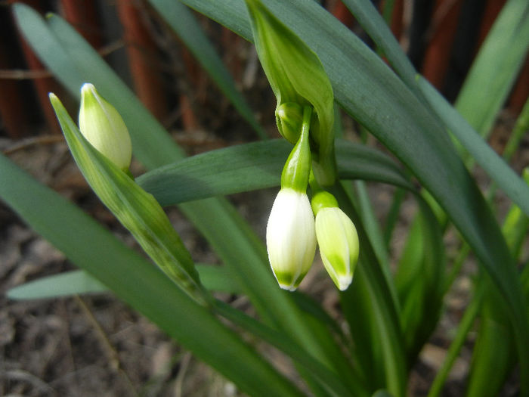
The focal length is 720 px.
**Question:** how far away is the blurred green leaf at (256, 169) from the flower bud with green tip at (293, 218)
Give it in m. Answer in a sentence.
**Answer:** Taking depth into account, the flower bud with green tip at (293, 218) and the blurred green leaf at (256, 169) are 0.022 metres apart.

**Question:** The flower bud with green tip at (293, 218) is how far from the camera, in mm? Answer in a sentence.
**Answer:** From the lens, the flower bud with green tip at (293, 218) is about 104 millimetres away.

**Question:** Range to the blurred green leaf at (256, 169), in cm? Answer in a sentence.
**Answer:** In camera coordinates, the blurred green leaf at (256, 169) has a depth of 12.4 centimetres.

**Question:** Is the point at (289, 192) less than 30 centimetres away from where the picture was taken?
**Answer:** Yes.

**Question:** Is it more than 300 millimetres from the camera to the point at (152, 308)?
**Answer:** No.

